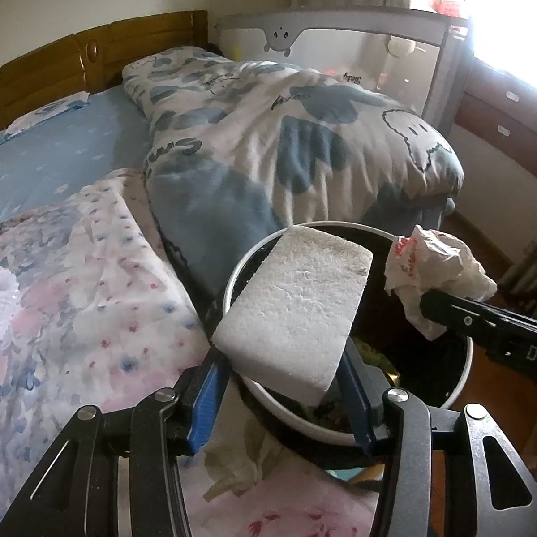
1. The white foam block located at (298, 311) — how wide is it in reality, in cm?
Approx. 5 centimetres
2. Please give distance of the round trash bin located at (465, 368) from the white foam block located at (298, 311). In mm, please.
Approx. 151 millimetres
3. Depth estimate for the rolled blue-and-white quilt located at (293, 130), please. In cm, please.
Approx. 37 centimetres
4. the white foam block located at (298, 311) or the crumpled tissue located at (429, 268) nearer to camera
The white foam block
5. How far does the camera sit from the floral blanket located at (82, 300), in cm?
Approx. 20 centimetres
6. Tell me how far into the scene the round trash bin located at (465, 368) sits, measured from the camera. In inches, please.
Approx. 6 inches
